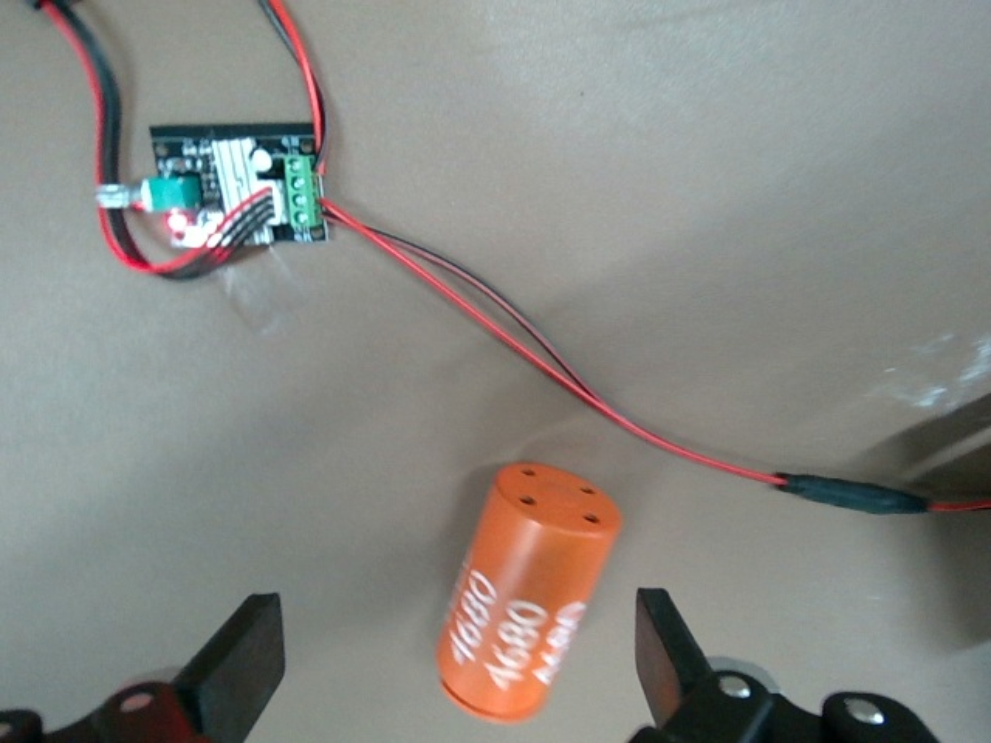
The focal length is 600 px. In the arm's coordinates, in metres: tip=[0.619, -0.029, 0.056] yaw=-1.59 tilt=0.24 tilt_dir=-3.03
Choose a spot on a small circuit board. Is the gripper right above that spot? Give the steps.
Small circuit board: at (211, 166)
Going straight down, the gripper lands at: (467, 487)
Gap right in the picture ≈ -0.072 m
Gap up in the picture ≈ 0.116 m
Picture right, in the arm's axes = (cos(yaw), sin(yaw)) = (cos(-1.59), sin(-1.59)) = (-0.019, -1.000)
Picture up, in the arm's axes = (-sin(yaw), cos(yaw)) = (1.000, -0.019)
Move = gap right × picture right + gap up × picture up = -0.072 × (-0.019, -1.000) + 0.116 × (1.000, -0.019) = (0.117, 0.070) m
New position = tip + move = (0.619, -0.029) + (0.117, 0.070) = (0.736, 0.041) m
Distance to move = √(0.117² + 0.070²) = 0.136 m
Lined up (within 0.02 m)? 0.136 ≥ 0.02, so no
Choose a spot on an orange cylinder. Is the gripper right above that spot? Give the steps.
Orange cylinder: at (548, 527)
Going straight down, the gripper lands at: (467, 487)
Gap right in the picture ≈ 0.026 m
Gap up in the picture ≈ 0.006 m, after correcting for the viewing angle (in raw pixels, the point is below the landing spot)
Picture right, in the arm's axes = (cos(yaw), sin(yaw)) = (cos(-1.59), sin(-1.59)) = (-0.019, -1.000)
Picture up, in the arm's axes = (-sin(yaw), cos(yaw)) = (1.000, -0.019)
Move = gap right × picture right + gap up × picture up = 0.026 × (-0.019, -1.000) + 0.006 × (1.000, -0.019) = (0.006, -0.026) m
New position = tip + move = (0.619, -0.029) + (0.006, -0.026) = (0.625, -0.055) m
Distance to move = √(0.006² + (-0.026)²) = 0.027 m
Lined up (within 0.02 m)? 0.027 ≥ 0.02, so no
